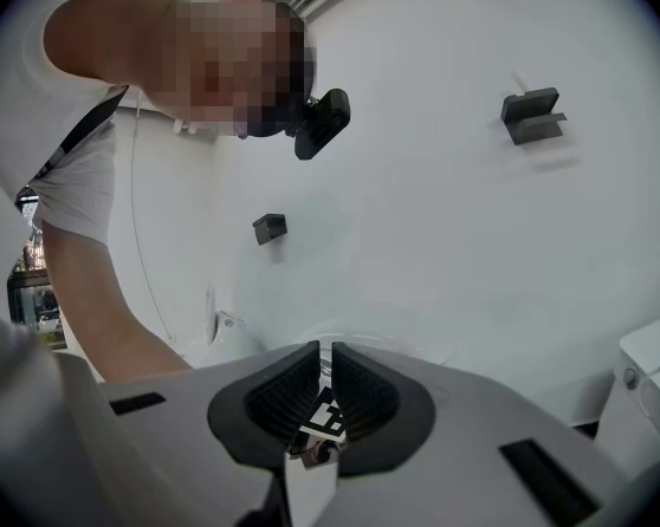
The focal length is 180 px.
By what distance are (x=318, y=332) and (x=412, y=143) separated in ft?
2.818

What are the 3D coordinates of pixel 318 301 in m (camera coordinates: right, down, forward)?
(-0.051, 0.177, 0.815)

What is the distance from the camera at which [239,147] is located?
4.166 feet

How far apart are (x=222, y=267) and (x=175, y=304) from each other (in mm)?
592

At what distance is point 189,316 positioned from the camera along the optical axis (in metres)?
1.446

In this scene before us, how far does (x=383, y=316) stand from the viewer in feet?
2.015

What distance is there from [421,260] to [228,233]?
1511 millimetres

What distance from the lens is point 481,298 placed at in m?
0.412

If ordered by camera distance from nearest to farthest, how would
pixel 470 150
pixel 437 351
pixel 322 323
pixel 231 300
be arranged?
pixel 470 150
pixel 437 351
pixel 322 323
pixel 231 300

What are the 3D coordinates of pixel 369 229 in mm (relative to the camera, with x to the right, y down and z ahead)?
(143, -120, 627)

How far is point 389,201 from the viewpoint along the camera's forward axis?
57.2 cm

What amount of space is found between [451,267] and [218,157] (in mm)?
2311

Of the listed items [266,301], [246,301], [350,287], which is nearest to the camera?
[350,287]

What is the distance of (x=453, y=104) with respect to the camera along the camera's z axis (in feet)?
1.244

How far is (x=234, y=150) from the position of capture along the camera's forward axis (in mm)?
1329

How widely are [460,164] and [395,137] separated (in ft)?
0.804

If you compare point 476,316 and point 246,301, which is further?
point 246,301

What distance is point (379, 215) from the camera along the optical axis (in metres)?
0.601

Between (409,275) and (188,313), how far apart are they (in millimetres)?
1909

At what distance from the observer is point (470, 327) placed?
1.427 ft

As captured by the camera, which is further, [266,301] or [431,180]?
[266,301]

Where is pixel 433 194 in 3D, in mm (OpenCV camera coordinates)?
(315, -205, 477)
